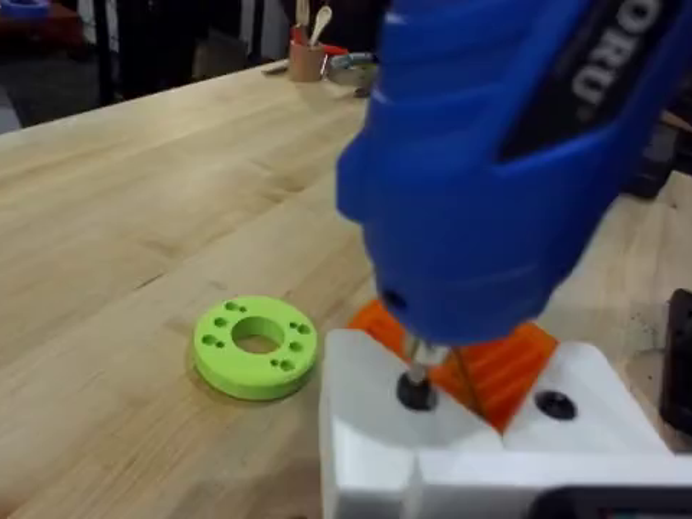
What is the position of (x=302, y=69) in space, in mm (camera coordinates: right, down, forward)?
(-76, -325, 882)

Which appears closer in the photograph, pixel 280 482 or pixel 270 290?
pixel 280 482

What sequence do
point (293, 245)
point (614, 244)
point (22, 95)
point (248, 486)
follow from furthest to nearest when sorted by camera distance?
point (22, 95) → point (614, 244) → point (293, 245) → point (248, 486)

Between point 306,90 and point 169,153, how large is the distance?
0.332 meters

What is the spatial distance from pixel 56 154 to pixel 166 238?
0.198 m

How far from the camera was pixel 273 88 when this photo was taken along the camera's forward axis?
2.690 ft

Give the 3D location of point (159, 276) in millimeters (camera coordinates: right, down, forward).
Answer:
(-153, 14, 411)

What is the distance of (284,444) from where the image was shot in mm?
307

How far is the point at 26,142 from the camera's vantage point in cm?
55.1

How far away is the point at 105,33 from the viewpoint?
1959 millimetres

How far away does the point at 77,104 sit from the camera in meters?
2.123

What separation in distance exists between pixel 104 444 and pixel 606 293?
1.502ft

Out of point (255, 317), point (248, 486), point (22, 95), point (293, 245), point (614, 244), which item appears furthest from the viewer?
point (22, 95)

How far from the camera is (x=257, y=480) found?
28.5 centimetres

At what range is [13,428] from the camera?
11.07 inches

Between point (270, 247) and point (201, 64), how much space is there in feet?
6.440

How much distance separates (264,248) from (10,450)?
25.4cm

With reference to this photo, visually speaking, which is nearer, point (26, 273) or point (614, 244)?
point (26, 273)

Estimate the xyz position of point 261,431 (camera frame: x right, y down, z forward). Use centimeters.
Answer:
(-5.2, 10.6, 31.0)

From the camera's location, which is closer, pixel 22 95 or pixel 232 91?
pixel 232 91

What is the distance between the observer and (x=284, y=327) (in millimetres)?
360

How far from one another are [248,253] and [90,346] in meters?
0.160

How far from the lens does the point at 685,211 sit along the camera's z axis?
0.707m
